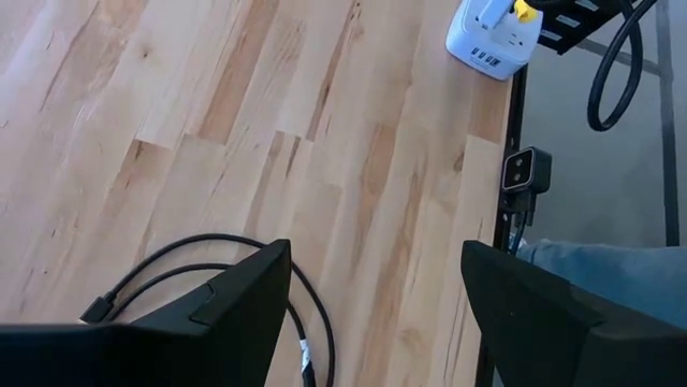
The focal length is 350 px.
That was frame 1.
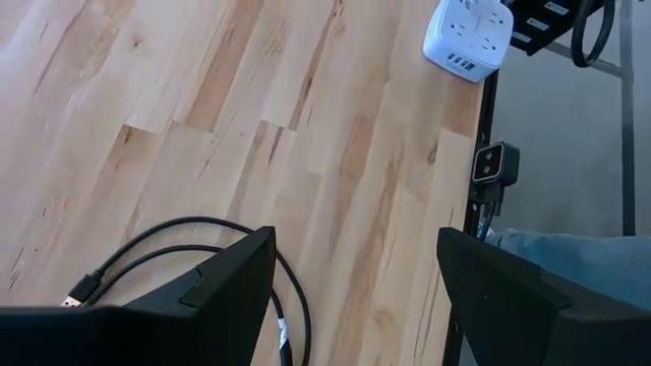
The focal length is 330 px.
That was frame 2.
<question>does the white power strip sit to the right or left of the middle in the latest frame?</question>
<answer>right</answer>
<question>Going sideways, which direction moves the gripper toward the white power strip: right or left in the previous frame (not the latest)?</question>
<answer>right</answer>
